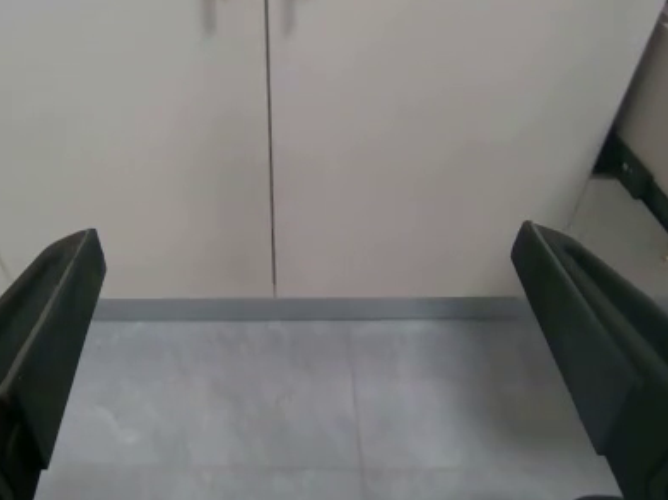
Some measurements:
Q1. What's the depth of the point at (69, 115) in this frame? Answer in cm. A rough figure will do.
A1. 62 centimetres.

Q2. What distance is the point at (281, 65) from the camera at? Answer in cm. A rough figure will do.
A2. 61 centimetres.

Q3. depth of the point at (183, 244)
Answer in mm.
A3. 781 millimetres.

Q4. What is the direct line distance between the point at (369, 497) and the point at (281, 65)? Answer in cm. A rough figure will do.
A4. 57 centimetres.

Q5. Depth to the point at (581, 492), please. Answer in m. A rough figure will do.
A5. 0.78 metres.

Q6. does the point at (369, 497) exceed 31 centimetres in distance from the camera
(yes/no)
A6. Yes.

